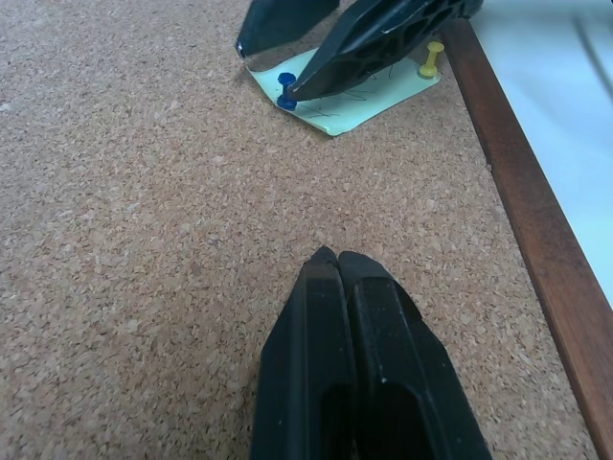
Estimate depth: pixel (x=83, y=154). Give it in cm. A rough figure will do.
13 centimetres.
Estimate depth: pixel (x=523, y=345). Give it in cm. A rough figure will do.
10 centimetres.
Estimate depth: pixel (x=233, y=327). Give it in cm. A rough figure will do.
9 centimetres.
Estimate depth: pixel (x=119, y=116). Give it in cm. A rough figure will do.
14 centimetres.
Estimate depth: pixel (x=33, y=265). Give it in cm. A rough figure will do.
10 centimetres.
